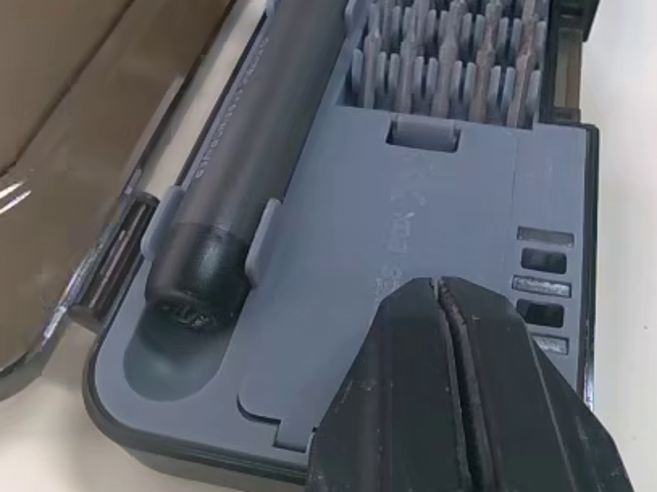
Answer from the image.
1. What distance is the dark driver handle at (267, 129) from the camera at? Answer in centimetres. Leave out the unit.
11.4
2. Distance of pixel (121, 12) from the lens? Answer in centimetres. Leave out the unit.
17.0
3. Is pixel (436, 134) out past 7 cm from the camera?
Yes
4. Which of pixel (305, 250) or pixel (570, 71) is the shorter distance from the camera?
pixel (305, 250)
5. Is pixel (218, 373) nearer the camera than pixel (449, 36) is?
Yes
6. Camera distance of pixel (4, 386)? Answer in centimetres. Leave out the unit.
11.6
